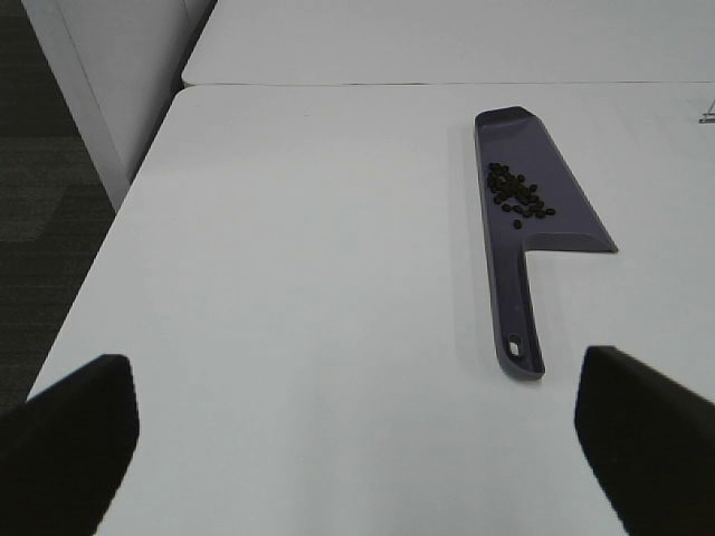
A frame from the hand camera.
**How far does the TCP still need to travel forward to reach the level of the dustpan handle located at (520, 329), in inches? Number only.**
10.4

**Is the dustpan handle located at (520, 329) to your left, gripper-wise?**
nope

